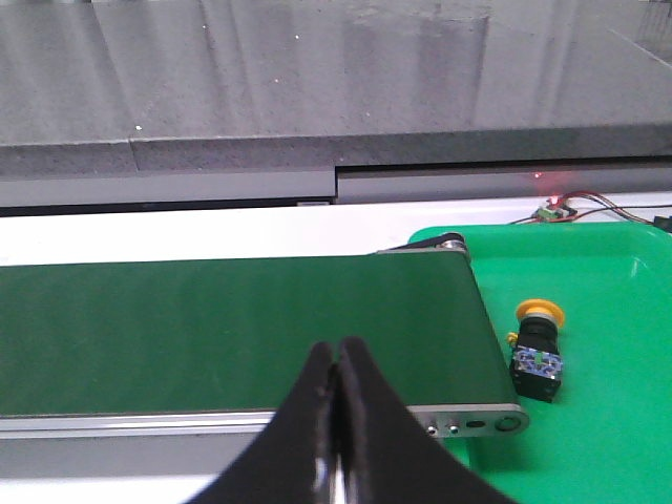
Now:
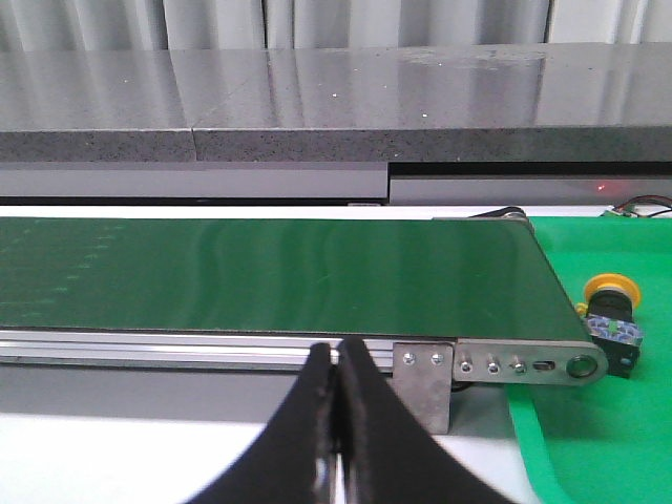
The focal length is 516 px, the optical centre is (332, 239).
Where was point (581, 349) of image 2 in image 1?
[505, 412]
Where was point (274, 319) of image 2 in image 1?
[232, 395]
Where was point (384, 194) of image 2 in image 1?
[333, 193]
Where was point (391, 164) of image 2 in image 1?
[337, 167]
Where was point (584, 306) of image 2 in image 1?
[514, 335]
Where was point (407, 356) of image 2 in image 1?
hidden
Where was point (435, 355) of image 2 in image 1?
hidden
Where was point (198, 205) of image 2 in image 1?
[144, 209]
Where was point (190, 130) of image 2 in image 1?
[127, 141]
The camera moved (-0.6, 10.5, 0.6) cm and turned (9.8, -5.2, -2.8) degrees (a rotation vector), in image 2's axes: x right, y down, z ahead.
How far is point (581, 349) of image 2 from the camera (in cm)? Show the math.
In image 1: (505, 412)
Lens distortion: small
With the camera's turn undone = (505, 412) rotated by (-9.8, 5.2, 2.8) degrees = (563, 537)
Shift in y = 537 − 349 = 188 px
Pixels from centre = 537 − 239 = 298 px
Depth = (focal length × move down − pixels from centre × move ahead) / shift = (516 × 10.5 − 298 × 0.6) / 188 = (5418 − 178.8) / 188 = 5239.2 / 188 = 27.9 cm
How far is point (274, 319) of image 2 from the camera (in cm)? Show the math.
In image 1: (232, 395)
Lens distortion: small
With the camera's turn undone = (232, 395) rotated by (-9.8, 5.2, 2.8) degrees = (265, 490)
Shift in y = 490 − 319 = 171 px
Pixels from centre = 490 − 239 = 251 px
Depth = (focal length × move down − pixels from centre × move ahead) / shift = (516 × 10.5 − 251 × 0.6) / 171 = (5418 − 150.6) / 171 = 5267.4 / 171 = 30.8 cm
